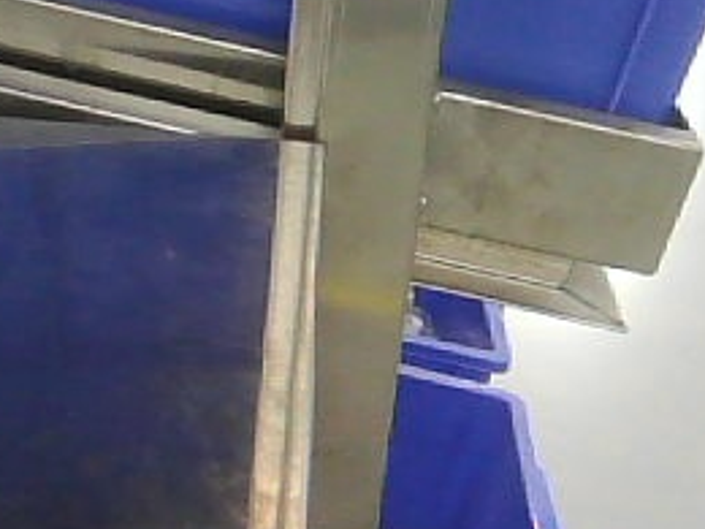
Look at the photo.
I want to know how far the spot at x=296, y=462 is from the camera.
Around 37.2 centimetres

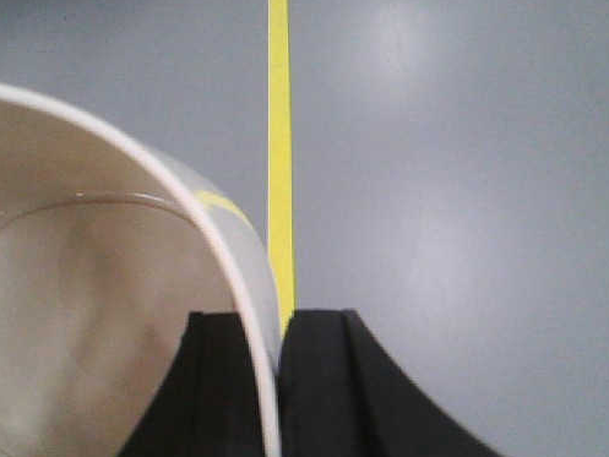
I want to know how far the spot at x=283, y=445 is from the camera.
Around 9.0 centimetres

